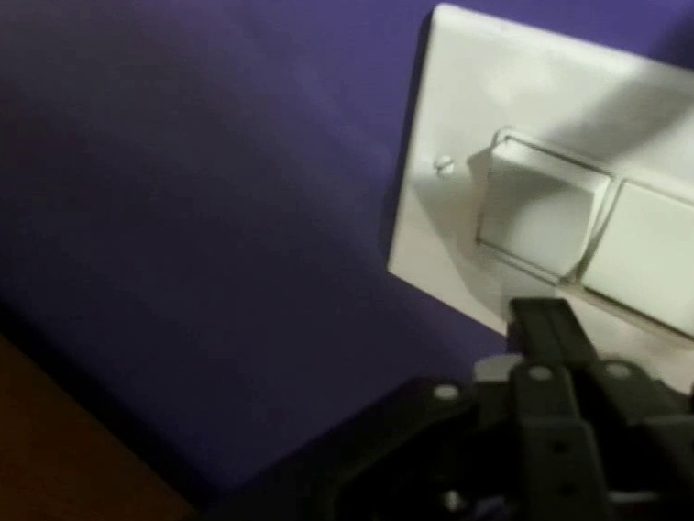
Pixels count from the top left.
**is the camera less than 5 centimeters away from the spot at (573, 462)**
Nope.

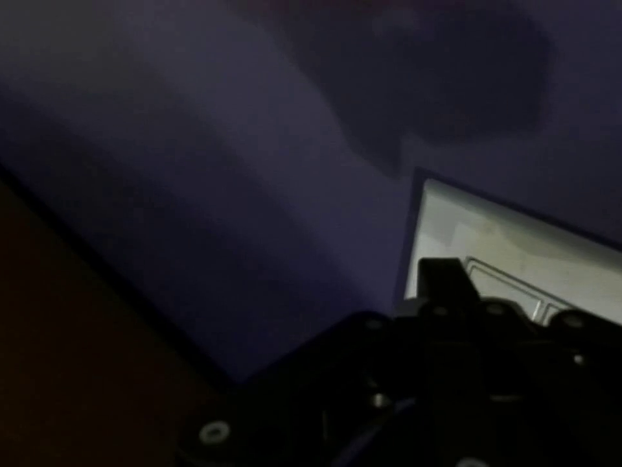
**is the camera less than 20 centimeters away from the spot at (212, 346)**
Nope.

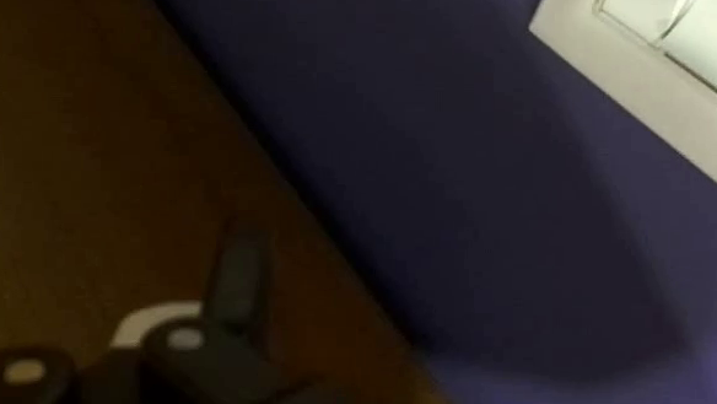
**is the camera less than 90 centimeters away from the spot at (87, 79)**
Yep.

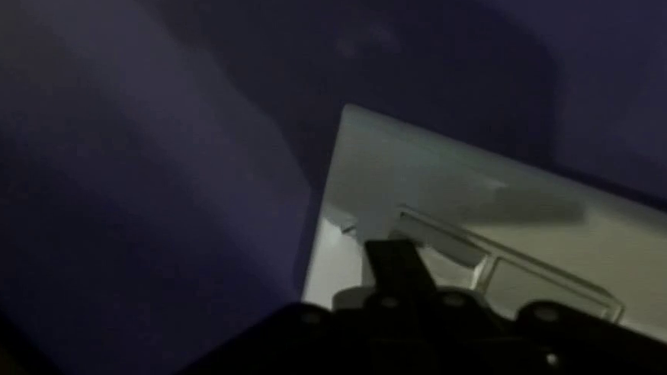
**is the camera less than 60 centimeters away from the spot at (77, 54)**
Yep.

